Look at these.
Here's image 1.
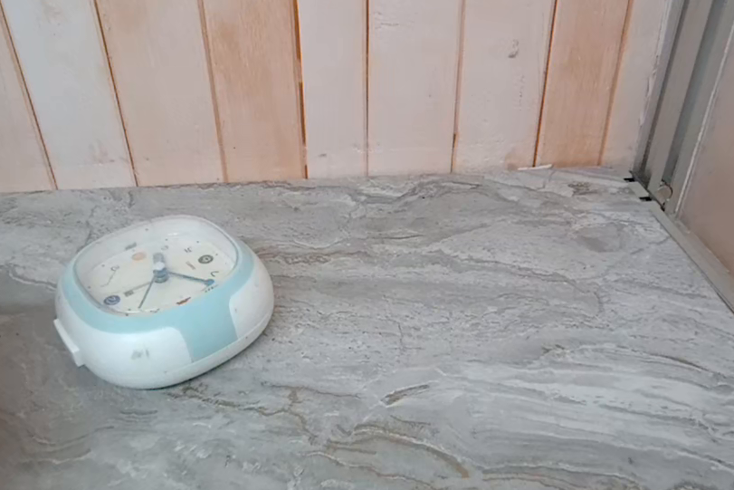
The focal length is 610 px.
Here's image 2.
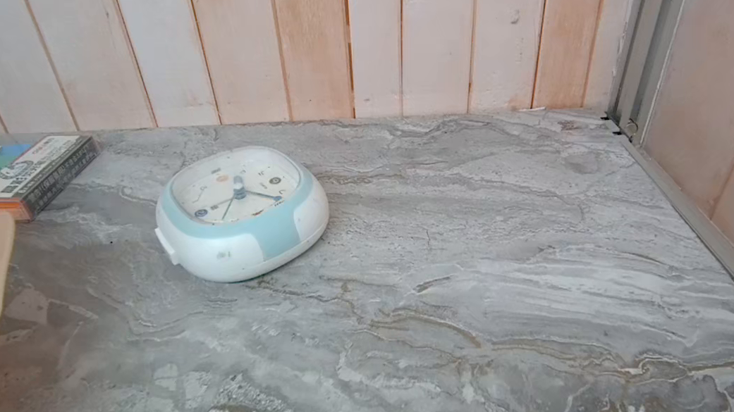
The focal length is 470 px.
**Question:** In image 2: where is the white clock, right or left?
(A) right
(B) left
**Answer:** B

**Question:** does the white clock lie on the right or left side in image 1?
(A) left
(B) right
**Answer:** A

